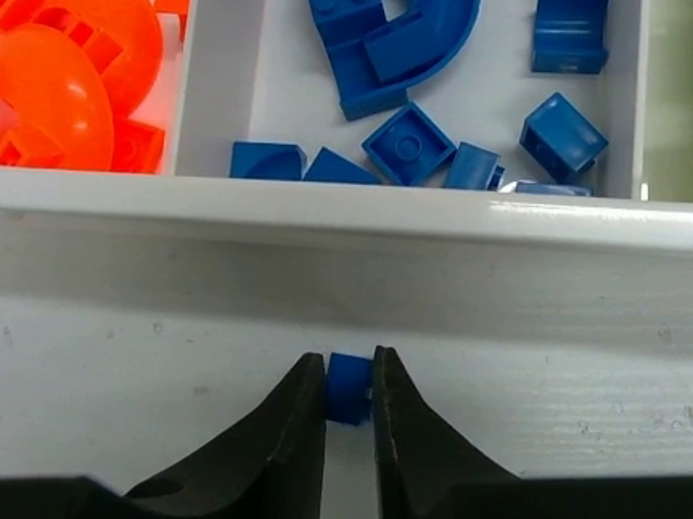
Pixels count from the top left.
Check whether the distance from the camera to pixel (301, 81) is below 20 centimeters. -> Yep.
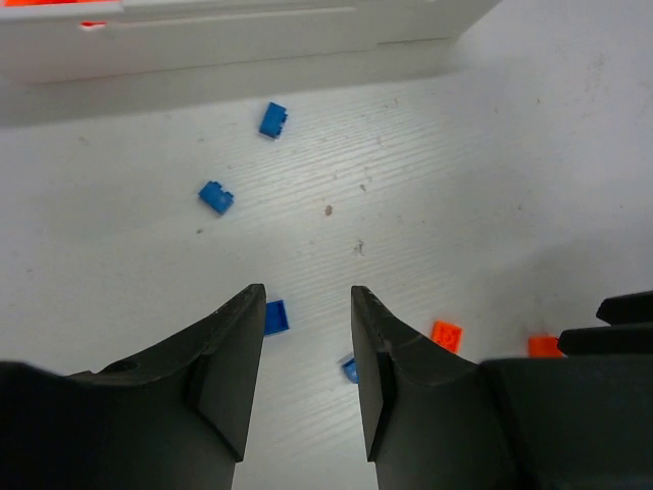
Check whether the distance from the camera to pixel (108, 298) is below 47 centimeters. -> Yep.
